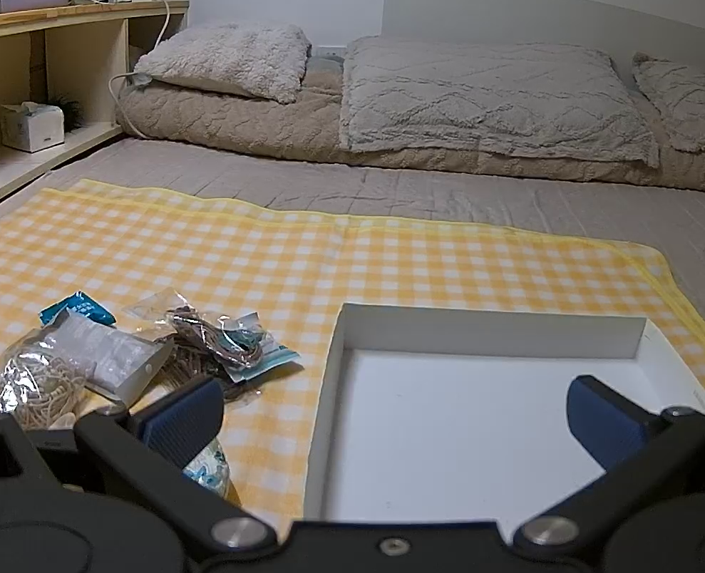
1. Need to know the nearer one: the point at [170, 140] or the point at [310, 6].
It's the point at [170, 140].
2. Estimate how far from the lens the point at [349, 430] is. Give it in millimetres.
Its depth is about 426 millimeters.
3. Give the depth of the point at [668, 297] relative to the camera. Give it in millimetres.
Close to 635 millimeters.
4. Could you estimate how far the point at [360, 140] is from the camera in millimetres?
About 1067 millimeters from the camera.
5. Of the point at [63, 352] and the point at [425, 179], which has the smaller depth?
Going with the point at [63, 352].
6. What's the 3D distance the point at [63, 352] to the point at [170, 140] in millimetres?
Close to 807 millimeters.
